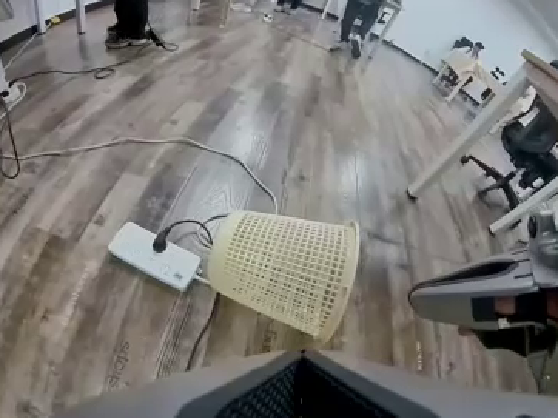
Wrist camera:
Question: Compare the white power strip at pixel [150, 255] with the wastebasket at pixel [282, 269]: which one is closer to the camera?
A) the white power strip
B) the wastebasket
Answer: B

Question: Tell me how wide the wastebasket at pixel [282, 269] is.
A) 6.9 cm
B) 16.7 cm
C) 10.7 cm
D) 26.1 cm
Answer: D

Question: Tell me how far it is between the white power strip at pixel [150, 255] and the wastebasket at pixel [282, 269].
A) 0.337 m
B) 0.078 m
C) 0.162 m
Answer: A

